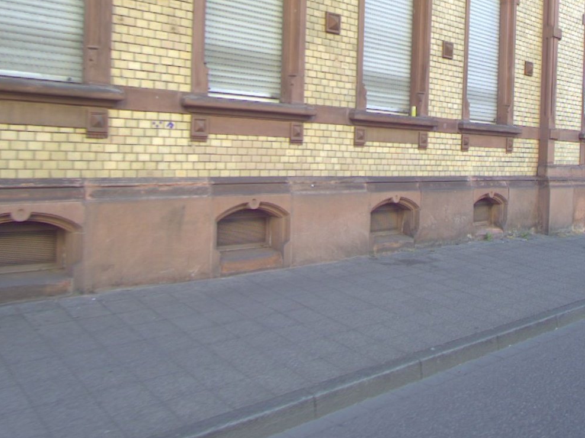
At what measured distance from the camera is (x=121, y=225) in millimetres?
5378

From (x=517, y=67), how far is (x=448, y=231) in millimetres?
3142

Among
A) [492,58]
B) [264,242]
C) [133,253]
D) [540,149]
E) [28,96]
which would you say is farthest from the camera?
[540,149]

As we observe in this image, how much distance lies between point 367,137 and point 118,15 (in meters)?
3.32

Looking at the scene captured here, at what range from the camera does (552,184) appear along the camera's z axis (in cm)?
972

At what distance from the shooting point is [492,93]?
9209 mm

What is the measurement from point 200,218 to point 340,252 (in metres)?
1.92

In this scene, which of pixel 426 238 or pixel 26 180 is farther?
pixel 426 238

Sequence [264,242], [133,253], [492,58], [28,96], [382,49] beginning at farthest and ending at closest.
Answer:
1. [492,58]
2. [382,49]
3. [264,242]
4. [133,253]
5. [28,96]

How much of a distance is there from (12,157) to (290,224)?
2.85 metres

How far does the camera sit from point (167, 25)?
5.50 metres

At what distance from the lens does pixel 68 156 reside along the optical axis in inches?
203

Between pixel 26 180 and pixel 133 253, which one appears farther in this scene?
pixel 133 253

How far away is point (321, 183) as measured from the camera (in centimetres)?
683

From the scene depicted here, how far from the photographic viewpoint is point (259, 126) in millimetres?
6267

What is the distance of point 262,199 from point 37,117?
2328 mm

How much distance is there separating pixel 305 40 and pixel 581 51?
651 cm

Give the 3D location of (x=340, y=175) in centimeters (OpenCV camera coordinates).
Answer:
(58, -50, 704)

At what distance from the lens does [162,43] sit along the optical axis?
18.1 ft

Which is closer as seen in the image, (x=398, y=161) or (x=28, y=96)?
(x=28, y=96)

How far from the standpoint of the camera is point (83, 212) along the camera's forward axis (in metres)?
5.15

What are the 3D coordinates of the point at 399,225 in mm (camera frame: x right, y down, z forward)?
(1467, 82, 7990)

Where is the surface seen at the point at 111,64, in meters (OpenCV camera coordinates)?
(-1.60, -1.32, 5.23)
